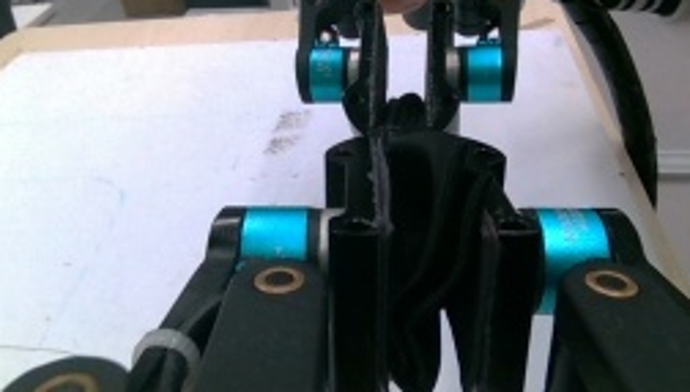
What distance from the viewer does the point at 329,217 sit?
8.7cm

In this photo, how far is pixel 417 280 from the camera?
0.092 metres

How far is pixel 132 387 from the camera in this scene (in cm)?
5.8

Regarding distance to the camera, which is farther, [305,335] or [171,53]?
[171,53]

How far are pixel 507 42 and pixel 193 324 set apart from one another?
11.8 centimetres

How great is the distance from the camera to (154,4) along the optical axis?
7.294 ft

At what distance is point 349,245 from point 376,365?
19mm

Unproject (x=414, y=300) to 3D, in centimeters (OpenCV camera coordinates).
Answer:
(1.1, 1.6, 9.3)

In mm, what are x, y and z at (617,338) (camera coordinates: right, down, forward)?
(28, 14, 61)

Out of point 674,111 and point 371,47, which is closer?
point 371,47

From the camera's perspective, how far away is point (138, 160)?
0.409 meters

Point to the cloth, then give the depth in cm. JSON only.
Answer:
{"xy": [436, 242], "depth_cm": 9.3}

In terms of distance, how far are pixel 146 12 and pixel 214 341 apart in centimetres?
242.8

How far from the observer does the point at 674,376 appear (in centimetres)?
5.6

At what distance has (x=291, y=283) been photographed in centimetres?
7.3

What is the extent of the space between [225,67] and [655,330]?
0.474 m

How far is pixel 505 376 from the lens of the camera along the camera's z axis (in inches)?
3.45

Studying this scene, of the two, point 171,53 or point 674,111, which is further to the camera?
point 674,111
